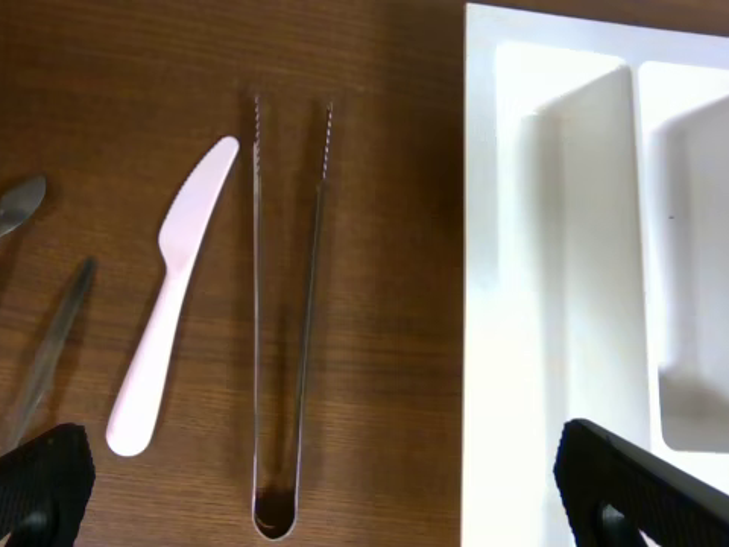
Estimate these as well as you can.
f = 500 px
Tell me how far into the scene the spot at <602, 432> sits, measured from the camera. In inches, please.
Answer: ~3.4 in
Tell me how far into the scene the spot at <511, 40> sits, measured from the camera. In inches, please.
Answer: ~10.1 in
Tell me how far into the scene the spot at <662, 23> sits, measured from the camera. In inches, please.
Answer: ~13.4 in
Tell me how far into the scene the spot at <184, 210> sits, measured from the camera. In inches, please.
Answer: ~10.1 in
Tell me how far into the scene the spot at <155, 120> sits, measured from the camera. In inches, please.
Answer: ~10.4 in
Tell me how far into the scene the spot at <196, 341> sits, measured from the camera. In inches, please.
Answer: ~9.8 in
